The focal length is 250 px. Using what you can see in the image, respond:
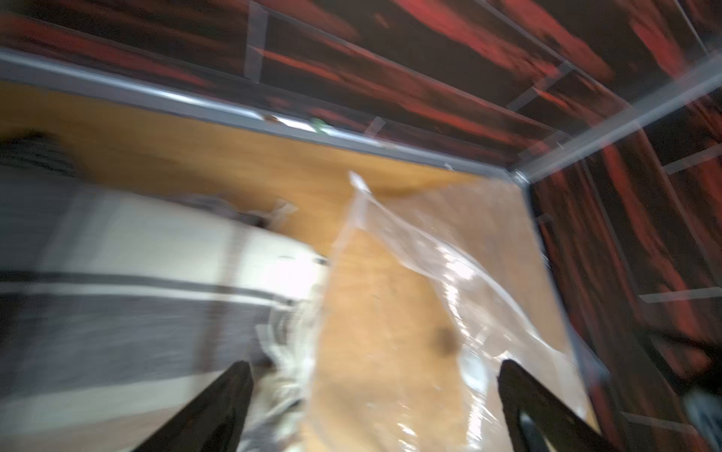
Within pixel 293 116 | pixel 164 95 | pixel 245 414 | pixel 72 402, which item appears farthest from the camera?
pixel 293 116

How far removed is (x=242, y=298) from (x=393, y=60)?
0.343 meters

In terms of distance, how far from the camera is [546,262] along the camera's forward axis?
691 mm

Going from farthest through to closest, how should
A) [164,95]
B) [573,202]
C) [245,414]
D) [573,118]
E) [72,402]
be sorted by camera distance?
[573,202], [573,118], [164,95], [72,402], [245,414]

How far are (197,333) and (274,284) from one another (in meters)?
0.066

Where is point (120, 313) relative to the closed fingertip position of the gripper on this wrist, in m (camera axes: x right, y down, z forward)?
(-0.141, -0.003, 0.050)

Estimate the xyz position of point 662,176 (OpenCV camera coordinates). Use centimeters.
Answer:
(60.7, -9.3, 51.2)

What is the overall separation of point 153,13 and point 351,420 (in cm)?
49.8

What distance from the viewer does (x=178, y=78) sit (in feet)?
1.114

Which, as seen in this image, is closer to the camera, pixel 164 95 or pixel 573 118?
pixel 164 95

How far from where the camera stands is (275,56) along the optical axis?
0.328m

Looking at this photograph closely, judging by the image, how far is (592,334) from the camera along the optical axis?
61.5 cm

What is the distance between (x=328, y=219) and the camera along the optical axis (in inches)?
16.07

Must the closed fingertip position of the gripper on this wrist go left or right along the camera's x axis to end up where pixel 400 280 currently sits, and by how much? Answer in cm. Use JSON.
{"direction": "right", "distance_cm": 6.3}

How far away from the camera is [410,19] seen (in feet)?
1.004

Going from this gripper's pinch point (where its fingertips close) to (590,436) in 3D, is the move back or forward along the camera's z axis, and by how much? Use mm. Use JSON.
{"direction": "back", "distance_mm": 36}

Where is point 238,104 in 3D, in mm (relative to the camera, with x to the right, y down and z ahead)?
(-195, -176, 392)

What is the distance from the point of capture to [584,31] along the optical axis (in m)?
0.352

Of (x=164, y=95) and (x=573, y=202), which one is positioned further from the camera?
(x=573, y=202)

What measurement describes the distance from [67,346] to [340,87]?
0.382 meters

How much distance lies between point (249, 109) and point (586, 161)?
2.508 ft

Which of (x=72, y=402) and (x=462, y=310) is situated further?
(x=462, y=310)

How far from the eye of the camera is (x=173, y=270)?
166 mm

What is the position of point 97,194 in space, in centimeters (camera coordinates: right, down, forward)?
(-15.5, -1.7, 14.6)

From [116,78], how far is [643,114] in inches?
36.56

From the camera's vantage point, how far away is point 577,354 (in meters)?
0.634

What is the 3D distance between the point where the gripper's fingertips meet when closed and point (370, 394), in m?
0.307
